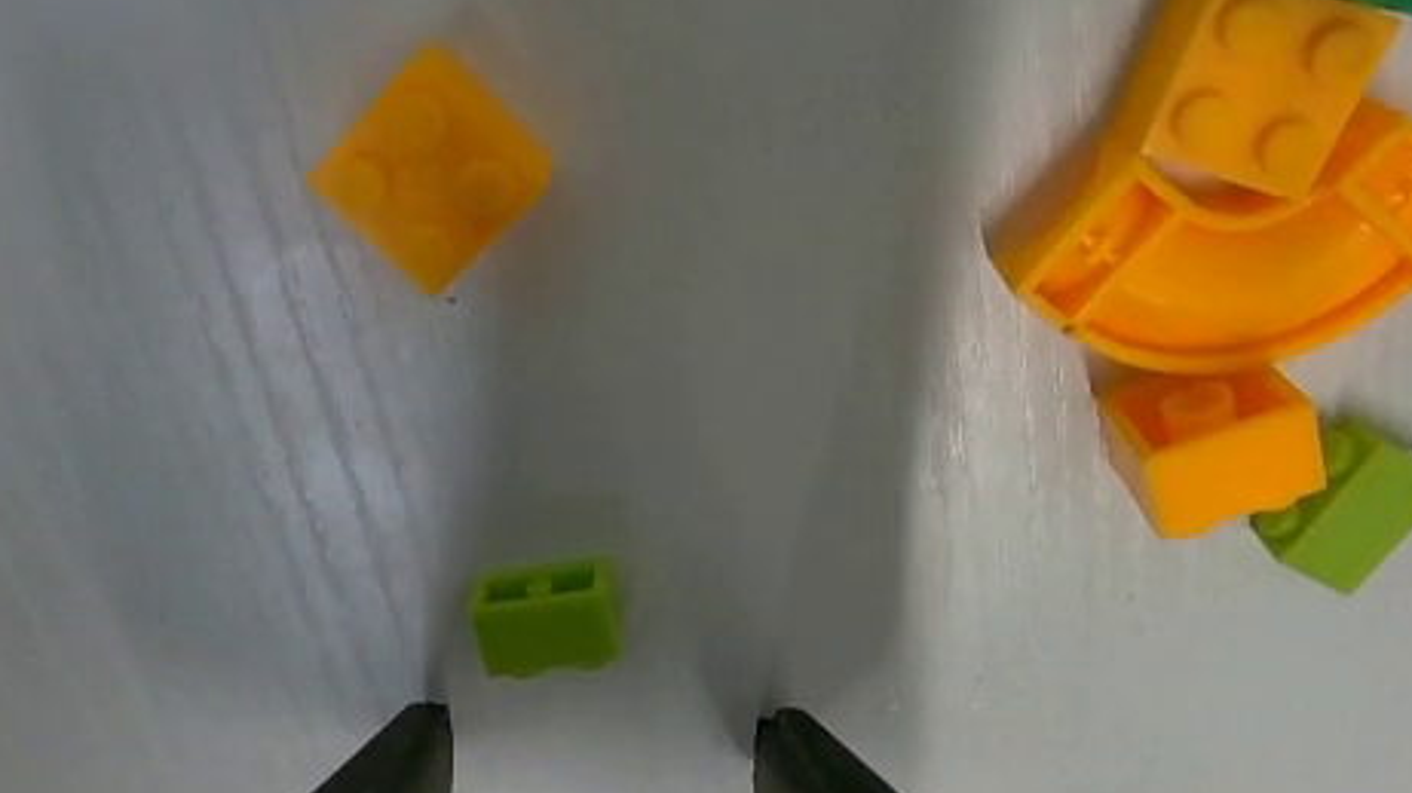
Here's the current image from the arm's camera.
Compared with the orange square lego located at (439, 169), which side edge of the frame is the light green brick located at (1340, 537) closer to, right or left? Right.
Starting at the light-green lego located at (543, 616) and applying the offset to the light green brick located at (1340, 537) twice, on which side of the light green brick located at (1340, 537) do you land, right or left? Right.
